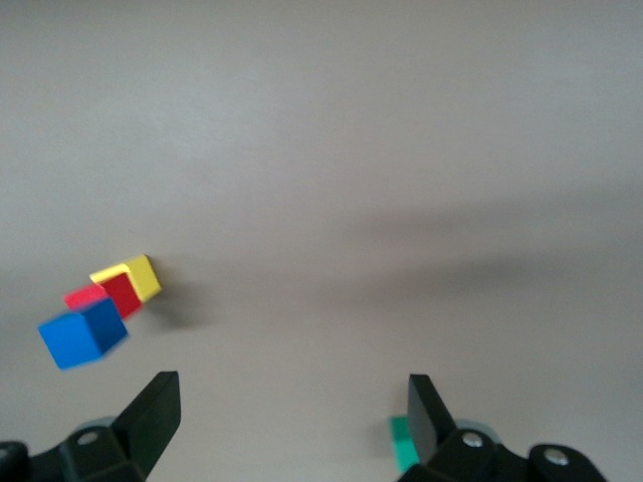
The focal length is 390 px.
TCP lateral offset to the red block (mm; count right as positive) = -219
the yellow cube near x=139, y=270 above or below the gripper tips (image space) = above
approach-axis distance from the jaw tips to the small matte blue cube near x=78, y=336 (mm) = 206
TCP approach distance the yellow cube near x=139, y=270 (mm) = 319
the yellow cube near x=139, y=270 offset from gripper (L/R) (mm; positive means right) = -215
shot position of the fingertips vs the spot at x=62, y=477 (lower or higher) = higher
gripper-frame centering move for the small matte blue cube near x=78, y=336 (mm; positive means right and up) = [-224, -56]
